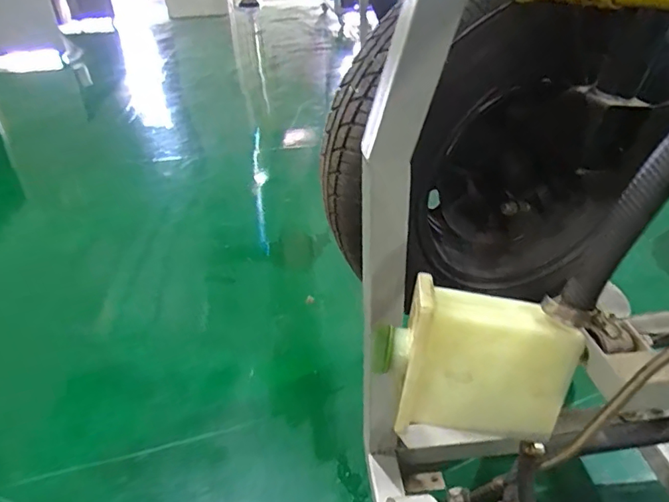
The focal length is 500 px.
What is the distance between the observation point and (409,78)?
1.404 ft

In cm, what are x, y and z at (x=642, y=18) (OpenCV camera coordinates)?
(34.3, -25.8, 56.1)

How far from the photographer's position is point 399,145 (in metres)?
0.467

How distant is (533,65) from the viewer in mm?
666

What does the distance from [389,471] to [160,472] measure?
407mm

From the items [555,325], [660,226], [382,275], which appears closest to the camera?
[555,325]

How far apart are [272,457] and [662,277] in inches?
47.76

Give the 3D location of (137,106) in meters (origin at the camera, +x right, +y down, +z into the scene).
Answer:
(-1.006, -0.738, 2.576)

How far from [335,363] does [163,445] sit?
36.4 centimetres

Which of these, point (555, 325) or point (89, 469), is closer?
point (555, 325)

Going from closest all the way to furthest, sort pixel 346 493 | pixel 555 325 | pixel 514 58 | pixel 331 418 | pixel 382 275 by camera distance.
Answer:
pixel 555 325 < pixel 382 275 < pixel 514 58 < pixel 346 493 < pixel 331 418

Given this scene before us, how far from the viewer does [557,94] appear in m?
0.702

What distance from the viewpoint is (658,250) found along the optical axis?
1.422 meters

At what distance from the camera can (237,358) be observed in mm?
1123

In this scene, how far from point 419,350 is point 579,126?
1.710 feet

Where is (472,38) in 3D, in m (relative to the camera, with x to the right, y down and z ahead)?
(0.161, -0.248, 0.588)

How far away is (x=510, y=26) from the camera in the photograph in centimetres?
59.1

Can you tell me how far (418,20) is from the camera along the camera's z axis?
0.402m

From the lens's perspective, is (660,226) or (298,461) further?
(660,226)

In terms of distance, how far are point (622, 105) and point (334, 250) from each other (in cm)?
94.3

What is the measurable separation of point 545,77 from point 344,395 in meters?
0.655

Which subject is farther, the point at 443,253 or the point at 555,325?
the point at 443,253

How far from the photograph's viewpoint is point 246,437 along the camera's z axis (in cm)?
91.6
